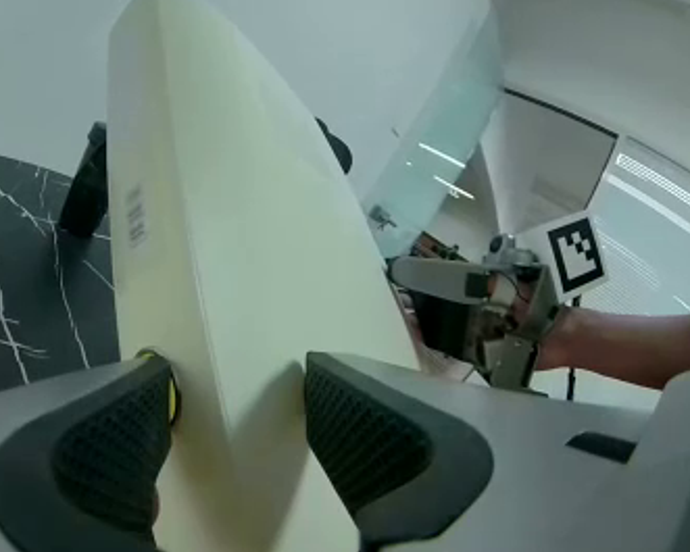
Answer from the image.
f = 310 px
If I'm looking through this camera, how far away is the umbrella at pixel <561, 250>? No umbrella in view, so I can't say.
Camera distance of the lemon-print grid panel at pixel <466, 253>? I don't see any lemon-print grid panel in this image.
